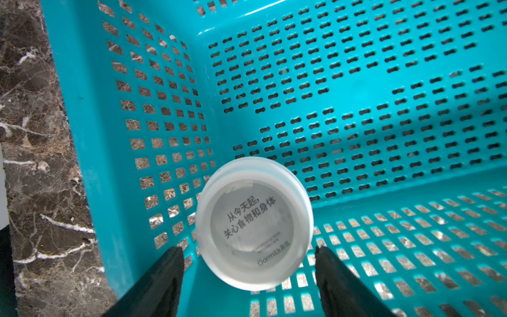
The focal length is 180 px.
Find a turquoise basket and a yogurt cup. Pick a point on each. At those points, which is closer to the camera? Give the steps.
Turquoise basket: pixel (361, 90), depth ~ 16.1 cm
Yogurt cup: pixel (254, 215), depth ~ 10.7 cm
Compare the depths: 10.7 < 16.1
Closer to the camera: yogurt cup
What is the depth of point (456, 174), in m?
0.15
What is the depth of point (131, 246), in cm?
8.3
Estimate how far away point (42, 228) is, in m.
0.21
